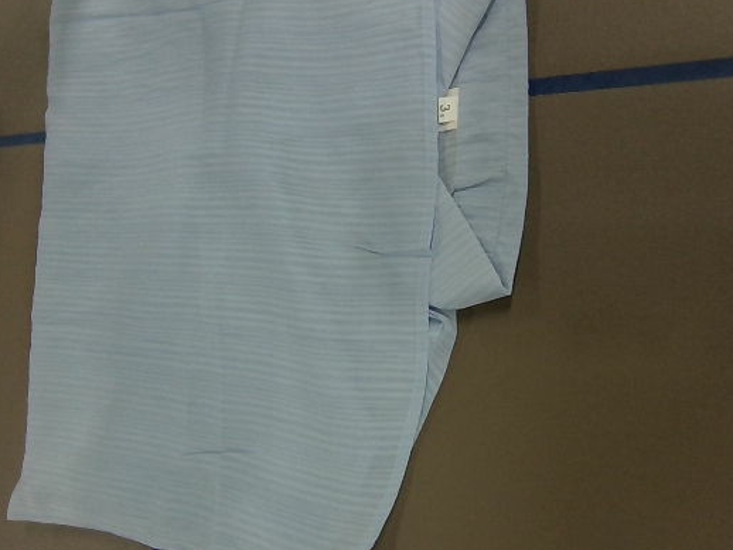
Q: In this picture, how far from the camera is the point at (473, 91), in metres?
A: 0.385
Q: In this picture, how far from the camera is the point at (643, 85), in metres?
A: 0.345
Q: In this picture, how far from the camera is the point at (617, 270), in metres?
A: 0.340
Q: In this picture, how far from the camera is the point at (549, 389), in metres?
A: 0.349
